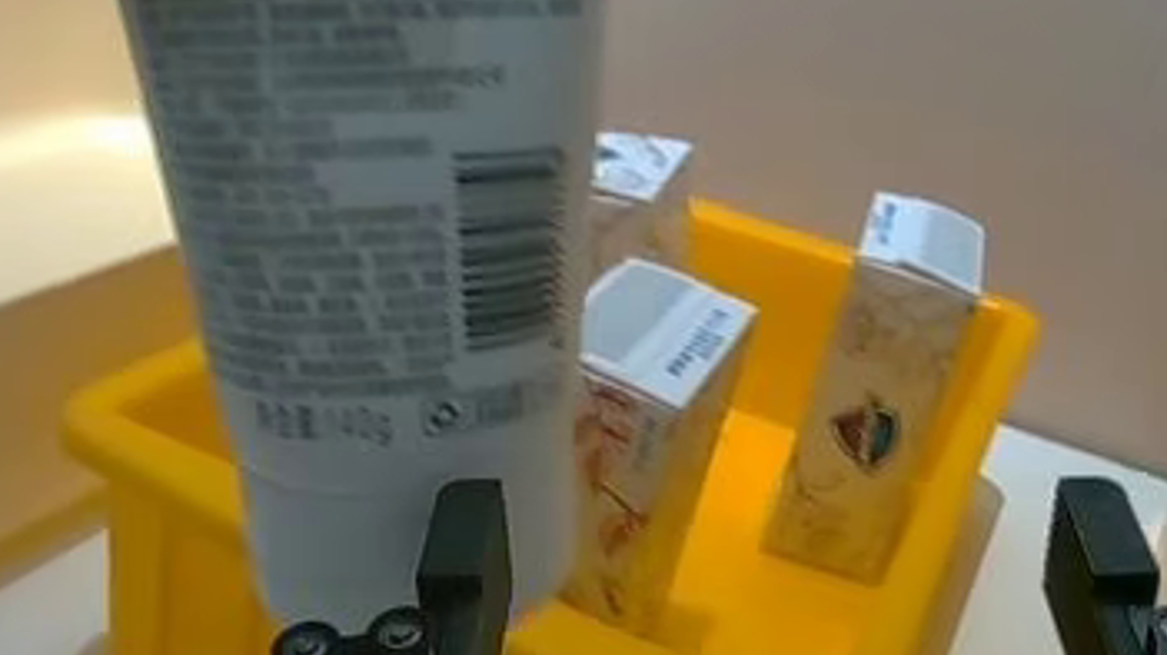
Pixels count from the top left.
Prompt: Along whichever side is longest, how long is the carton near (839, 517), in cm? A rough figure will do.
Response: Around 11 centimetres, longest side.

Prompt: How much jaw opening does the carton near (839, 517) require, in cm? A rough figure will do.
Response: Close to 3 centimetres.

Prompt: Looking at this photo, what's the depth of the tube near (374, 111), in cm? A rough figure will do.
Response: Roughly 16 centimetres.

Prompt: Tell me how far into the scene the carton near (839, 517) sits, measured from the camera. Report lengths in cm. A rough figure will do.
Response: About 38 centimetres from the camera.

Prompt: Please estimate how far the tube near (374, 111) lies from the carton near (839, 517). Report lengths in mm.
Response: That's roughly 253 millimetres.

